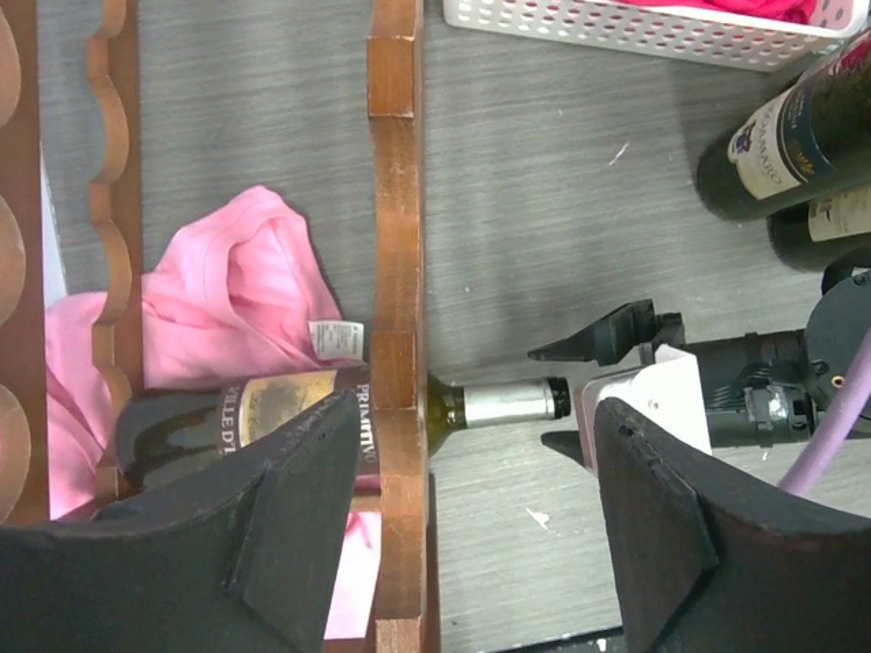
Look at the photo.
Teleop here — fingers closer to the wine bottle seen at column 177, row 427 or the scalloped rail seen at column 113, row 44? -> wine bottle
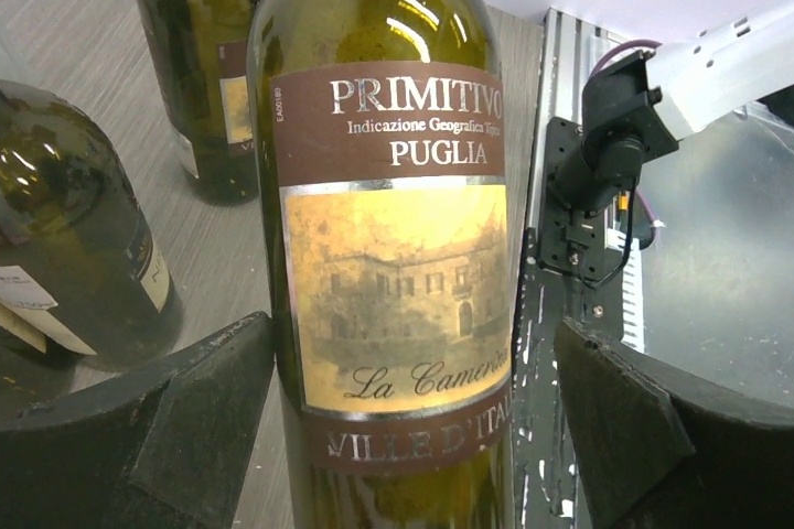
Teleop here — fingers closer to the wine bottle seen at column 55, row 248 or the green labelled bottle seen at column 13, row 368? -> wine bottle
